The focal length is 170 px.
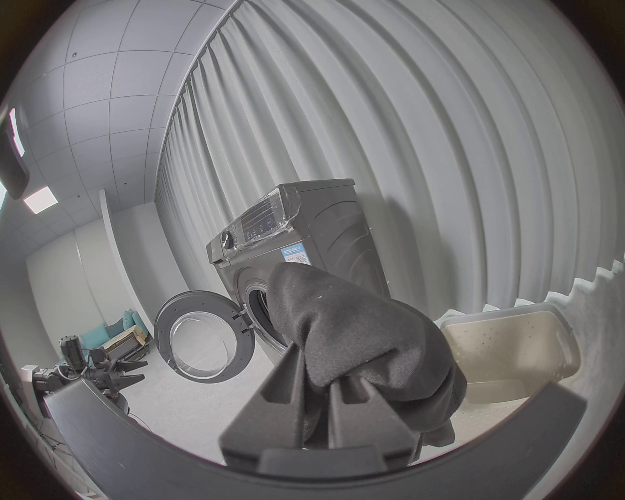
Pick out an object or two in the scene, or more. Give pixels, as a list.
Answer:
- laundry basket (515,345)

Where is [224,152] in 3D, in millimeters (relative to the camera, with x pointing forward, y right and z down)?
(1123, -700, -765)

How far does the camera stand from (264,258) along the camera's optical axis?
44.3 centimetres

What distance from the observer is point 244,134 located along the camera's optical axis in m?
1.003

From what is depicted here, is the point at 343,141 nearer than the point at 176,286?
Yes

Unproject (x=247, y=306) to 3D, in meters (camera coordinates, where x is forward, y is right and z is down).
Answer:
(0.663, -0.275, 0.238)

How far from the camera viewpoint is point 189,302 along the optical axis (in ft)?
1.922

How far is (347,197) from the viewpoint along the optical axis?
1.818 ft

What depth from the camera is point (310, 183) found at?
1.347 ft

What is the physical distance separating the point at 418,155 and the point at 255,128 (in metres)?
0.953

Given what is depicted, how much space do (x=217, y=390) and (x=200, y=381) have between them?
46.9 centimetres

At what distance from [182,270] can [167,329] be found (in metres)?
3.493

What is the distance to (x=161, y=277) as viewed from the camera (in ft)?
9.645

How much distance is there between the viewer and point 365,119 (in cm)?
61.8

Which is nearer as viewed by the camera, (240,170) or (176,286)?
(240,170)

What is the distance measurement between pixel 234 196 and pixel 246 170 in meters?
0.242

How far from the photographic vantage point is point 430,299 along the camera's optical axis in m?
0.729

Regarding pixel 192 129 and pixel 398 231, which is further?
pixel 192 129
